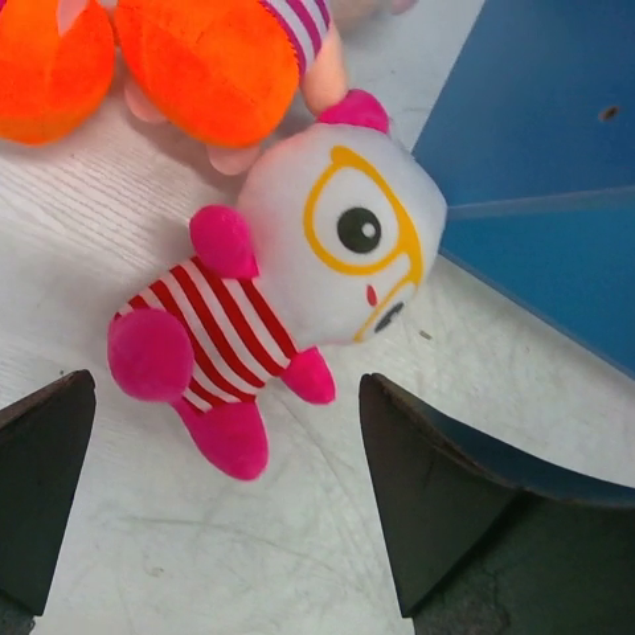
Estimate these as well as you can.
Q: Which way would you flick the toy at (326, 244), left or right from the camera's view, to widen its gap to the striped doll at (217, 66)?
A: right
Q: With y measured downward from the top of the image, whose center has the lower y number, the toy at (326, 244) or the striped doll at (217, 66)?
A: the striped doll
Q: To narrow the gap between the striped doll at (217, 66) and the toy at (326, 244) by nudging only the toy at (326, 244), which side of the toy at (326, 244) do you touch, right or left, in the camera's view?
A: right
